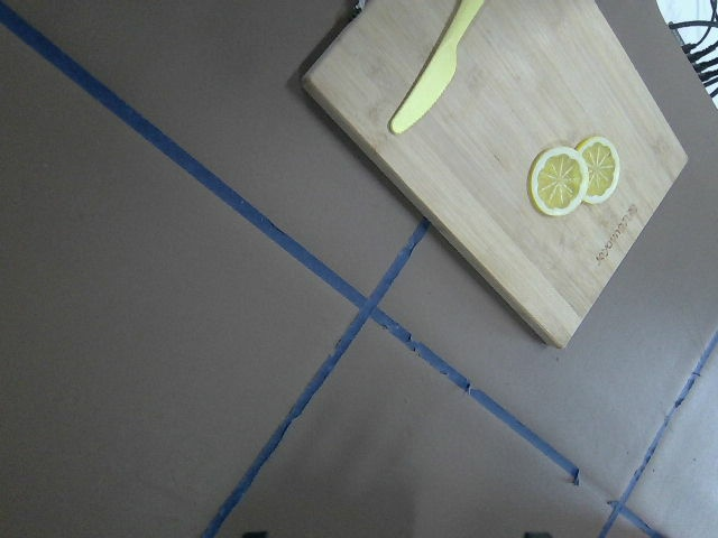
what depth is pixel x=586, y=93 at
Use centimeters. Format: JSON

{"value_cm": 45.6}

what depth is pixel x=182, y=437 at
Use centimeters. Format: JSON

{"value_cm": 36.3}

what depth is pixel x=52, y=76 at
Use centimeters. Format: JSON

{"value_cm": 30.4}

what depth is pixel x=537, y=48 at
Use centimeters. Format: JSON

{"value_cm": 42.8}

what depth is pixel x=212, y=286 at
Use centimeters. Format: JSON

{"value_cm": 35.8}

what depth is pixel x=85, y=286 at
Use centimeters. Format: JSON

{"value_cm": 32.6}

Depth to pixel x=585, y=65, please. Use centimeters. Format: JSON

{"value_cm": 45.2}

